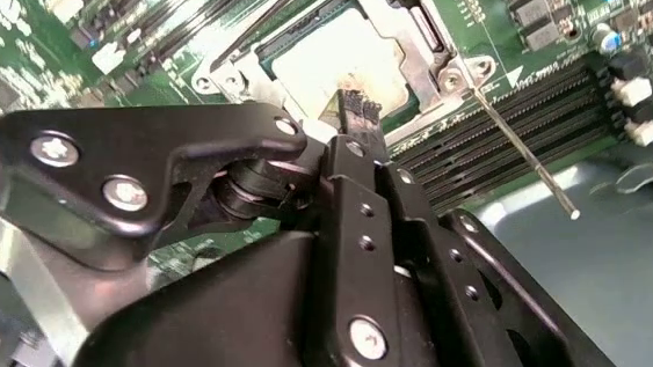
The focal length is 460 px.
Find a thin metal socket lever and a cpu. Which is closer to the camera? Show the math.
Thin metal socket lever: pixel (527, 151), depth ≈ 14.9 cm
Cpu: pixel (329, 57), depth ≈ 17.1 cm
Depths: 14.9 < 17.1
Answer: thin metal socket lever
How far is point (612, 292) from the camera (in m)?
0.162
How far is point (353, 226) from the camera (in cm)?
9.2
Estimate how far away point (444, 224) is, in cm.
12.8
